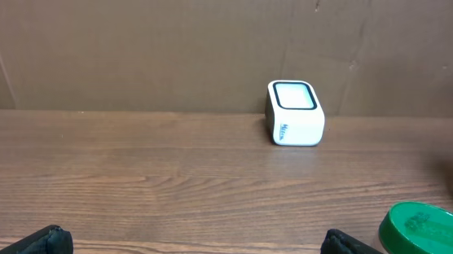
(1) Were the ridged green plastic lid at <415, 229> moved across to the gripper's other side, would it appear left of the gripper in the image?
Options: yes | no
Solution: yes
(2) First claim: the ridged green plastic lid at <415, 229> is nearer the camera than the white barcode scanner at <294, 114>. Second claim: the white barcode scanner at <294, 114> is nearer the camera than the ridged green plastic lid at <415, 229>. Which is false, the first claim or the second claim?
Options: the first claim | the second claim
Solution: the second claim
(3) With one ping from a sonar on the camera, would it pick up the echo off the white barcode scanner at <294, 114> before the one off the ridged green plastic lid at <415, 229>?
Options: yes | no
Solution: no
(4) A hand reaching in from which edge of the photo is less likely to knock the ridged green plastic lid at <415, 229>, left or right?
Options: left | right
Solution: left
